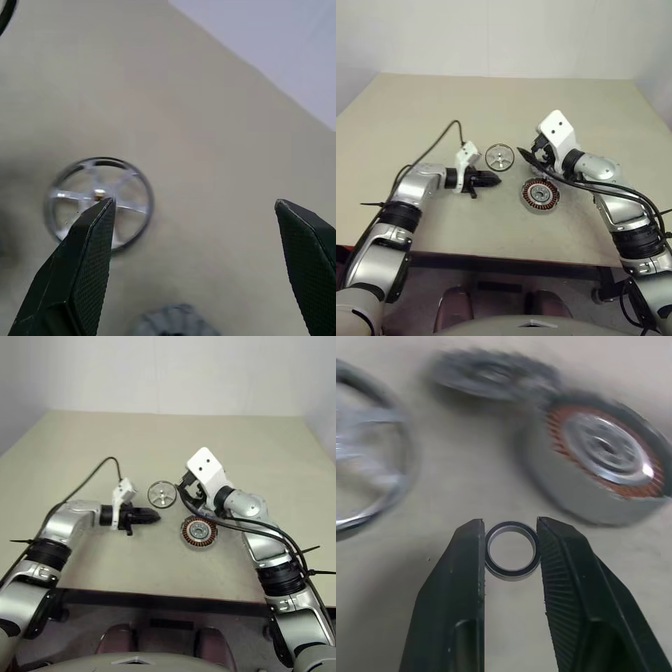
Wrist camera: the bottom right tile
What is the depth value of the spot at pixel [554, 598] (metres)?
0.076 metres or so.
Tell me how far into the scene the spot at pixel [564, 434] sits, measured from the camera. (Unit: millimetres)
I'd estimate 201 millimetres.
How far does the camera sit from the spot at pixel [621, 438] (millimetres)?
It's about 223 millimetres away.
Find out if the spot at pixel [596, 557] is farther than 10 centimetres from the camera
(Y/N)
N
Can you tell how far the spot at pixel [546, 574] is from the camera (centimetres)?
Roughly 8.4 centimetres.
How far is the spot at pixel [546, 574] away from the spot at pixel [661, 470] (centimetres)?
They're about 17.3 centimetres apart.
